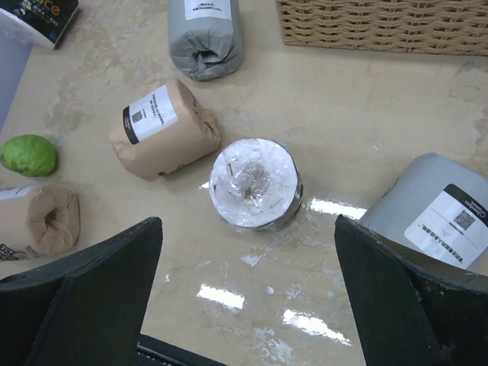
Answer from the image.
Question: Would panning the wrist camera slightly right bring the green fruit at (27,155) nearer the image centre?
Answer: No.

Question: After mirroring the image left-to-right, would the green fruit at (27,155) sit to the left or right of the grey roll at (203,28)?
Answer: Right.

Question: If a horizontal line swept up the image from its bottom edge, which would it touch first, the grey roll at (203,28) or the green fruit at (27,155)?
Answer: The green fruit.

